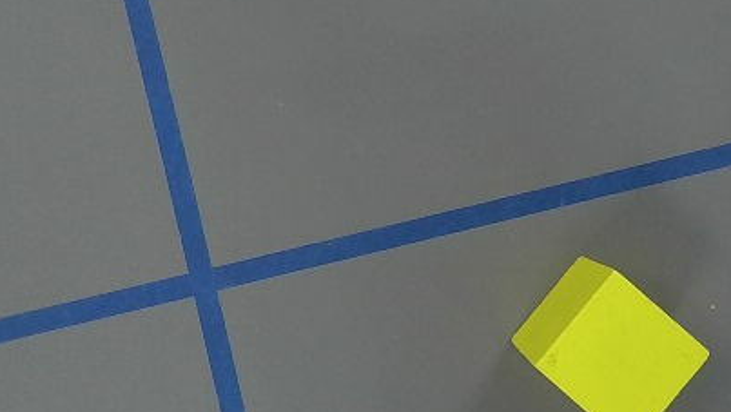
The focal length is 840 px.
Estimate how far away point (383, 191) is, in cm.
36.5
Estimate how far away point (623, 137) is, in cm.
37.3
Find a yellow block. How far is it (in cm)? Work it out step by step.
Pixel: (595, 336)
Opposite edges: (548, 295), (672, 402)
Span in pixels = √((672 - 548)² + (402 - 295)²) = 164 px
Real span ≈ 6.5 cm
Distance from the camera = focal length · real span / span in pixels = 840 · 6.5 / 164 = 33.3 cm
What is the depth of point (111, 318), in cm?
35.6
